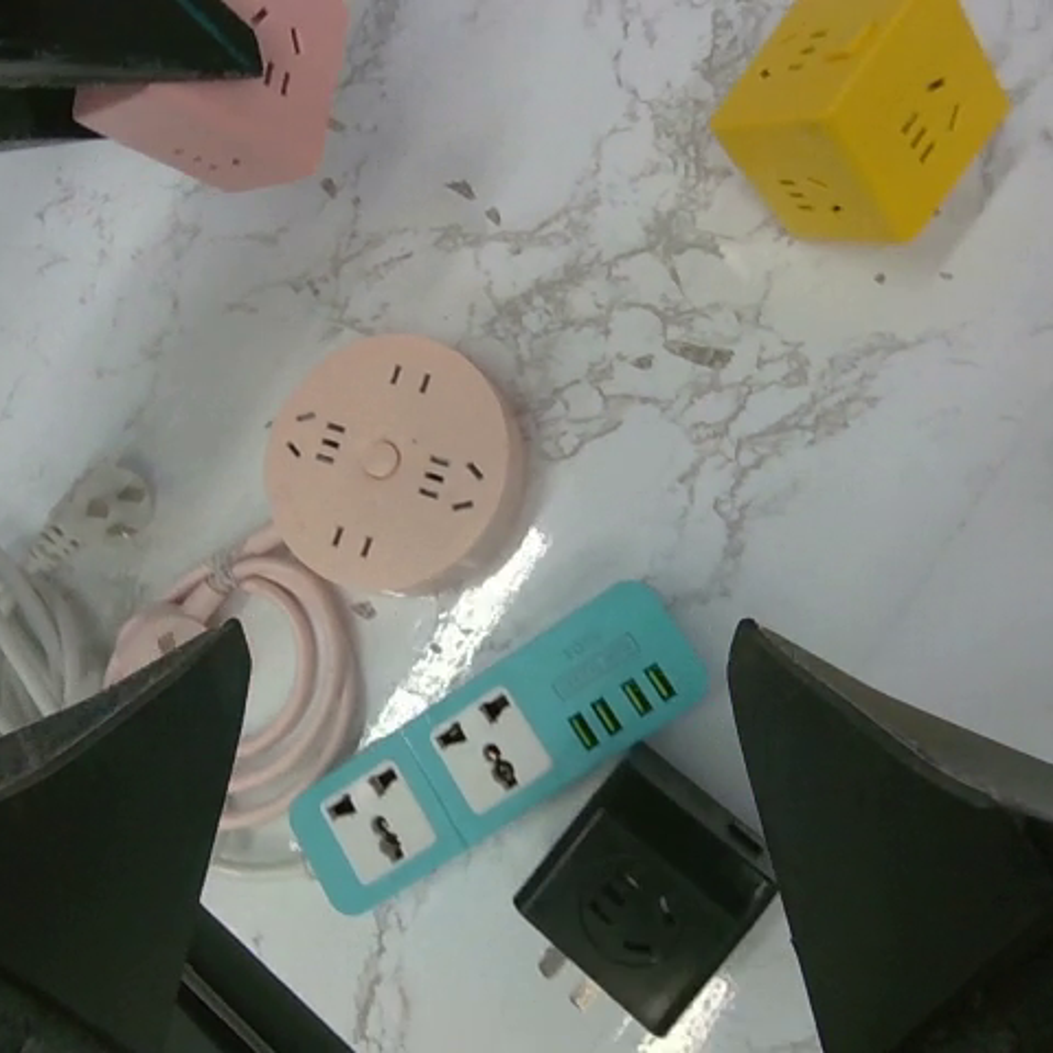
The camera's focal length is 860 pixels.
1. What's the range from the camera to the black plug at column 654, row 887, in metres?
0.255 m
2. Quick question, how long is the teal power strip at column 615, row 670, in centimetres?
15.8 cm
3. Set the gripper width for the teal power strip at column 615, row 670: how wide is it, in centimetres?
4.8 cm
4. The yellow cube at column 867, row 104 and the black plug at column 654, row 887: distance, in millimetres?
243 mm
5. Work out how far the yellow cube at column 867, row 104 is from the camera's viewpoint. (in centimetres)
25.5 cm
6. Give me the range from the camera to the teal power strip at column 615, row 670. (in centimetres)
29.4 cm
